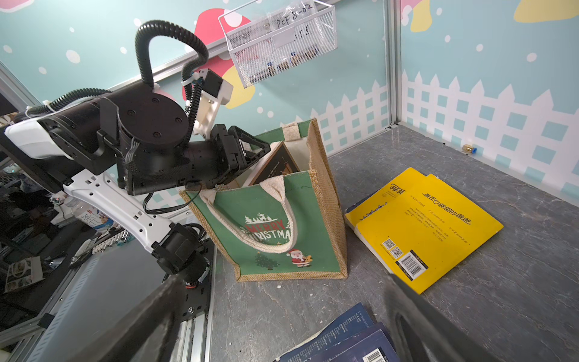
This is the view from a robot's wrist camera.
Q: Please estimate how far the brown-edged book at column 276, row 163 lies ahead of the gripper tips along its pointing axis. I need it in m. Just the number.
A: 0.284
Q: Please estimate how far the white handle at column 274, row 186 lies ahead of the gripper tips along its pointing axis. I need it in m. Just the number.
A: 0.194
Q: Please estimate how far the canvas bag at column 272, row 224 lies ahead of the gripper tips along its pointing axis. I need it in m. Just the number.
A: 0.224
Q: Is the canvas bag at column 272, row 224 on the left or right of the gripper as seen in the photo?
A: left
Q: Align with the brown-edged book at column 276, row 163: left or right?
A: left
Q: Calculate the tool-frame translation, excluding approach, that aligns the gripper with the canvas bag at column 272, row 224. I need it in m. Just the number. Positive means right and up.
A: (-0.024, -0.146)
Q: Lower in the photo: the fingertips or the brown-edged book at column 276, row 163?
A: the fingertips
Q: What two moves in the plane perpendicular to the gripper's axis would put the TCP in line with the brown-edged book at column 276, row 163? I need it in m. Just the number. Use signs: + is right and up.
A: (-0.019, -0.063)
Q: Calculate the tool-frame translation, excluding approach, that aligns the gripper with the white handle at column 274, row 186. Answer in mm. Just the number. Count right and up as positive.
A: (-17, -57)
